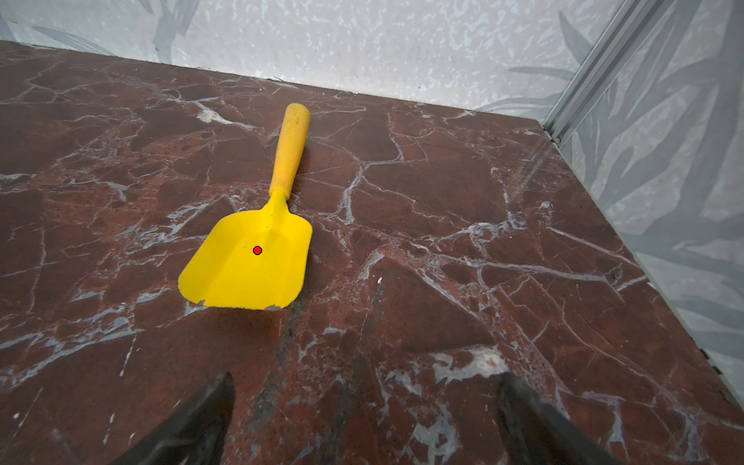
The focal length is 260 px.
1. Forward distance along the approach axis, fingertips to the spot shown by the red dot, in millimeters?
99
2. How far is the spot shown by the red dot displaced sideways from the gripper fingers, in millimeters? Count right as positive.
-71
